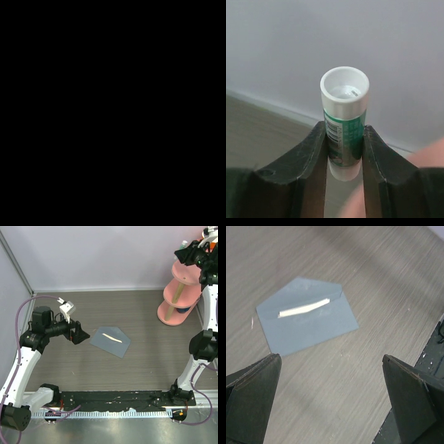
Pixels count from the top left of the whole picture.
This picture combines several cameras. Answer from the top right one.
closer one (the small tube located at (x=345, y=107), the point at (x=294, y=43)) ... The small tube located at (x=345, y=107)
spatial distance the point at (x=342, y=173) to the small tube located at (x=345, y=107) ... 5.7 centimetres
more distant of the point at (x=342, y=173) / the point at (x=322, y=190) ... The point at (x=342, y=173)
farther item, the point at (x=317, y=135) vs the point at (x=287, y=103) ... The point at (x=287, y=103)
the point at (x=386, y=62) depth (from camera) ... 40.3 centimetres
